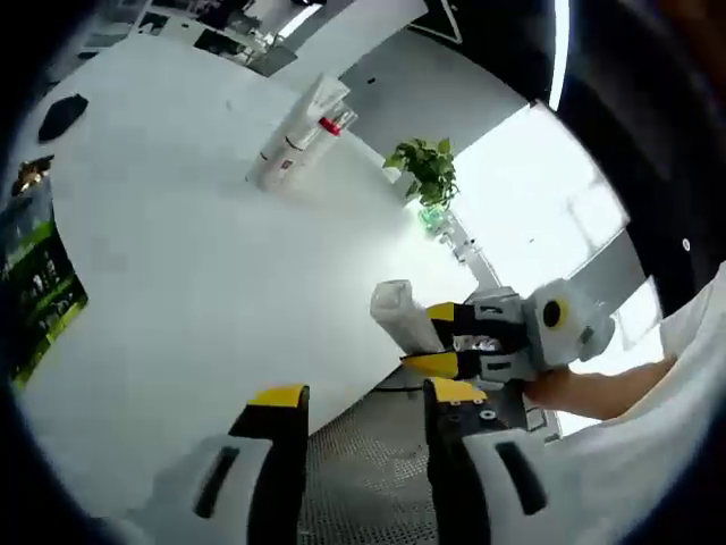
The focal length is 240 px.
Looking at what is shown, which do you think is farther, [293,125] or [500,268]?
[500,268]

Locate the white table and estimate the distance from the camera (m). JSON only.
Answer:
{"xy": [204, 284], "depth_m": 0.177}

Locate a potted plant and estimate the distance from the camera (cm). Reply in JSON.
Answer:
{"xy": [428, 173], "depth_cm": 106.0}

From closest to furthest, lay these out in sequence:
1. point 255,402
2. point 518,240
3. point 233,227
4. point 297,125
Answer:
1. point 255,402
2. point 233,227
3. point 297,125
4. point 518,240

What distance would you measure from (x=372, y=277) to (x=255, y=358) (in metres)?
0.28

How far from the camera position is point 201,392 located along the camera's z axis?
0.13 meters

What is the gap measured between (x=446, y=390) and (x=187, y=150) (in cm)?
37.4

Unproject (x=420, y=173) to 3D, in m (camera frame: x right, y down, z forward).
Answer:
(0.260, -0.483, 1.076)

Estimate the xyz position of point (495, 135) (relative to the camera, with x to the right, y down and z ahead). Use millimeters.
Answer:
(1435, -1529, 2077)

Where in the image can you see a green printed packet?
(32, 290)

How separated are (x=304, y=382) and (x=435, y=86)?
3.32 m

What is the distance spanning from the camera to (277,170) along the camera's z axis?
11.96 inches

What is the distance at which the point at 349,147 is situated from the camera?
100.7 centimetres

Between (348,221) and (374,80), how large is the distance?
129.72 inches

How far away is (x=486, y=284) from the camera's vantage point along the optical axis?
2.25m

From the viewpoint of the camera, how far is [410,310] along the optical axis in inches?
6.16

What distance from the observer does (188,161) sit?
8.65 inches

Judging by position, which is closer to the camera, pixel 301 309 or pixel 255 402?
pixel 255 402

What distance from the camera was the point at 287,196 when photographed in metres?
0.36

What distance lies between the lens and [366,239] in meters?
0.52
